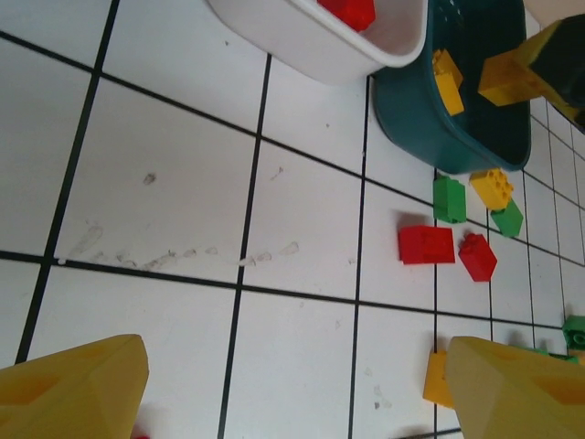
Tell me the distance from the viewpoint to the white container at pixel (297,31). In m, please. 0.222
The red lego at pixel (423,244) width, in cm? 3.0
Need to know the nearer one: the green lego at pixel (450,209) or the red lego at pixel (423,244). red lego
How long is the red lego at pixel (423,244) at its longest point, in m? 0.049
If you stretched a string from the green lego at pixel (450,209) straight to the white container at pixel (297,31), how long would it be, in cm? 21.4
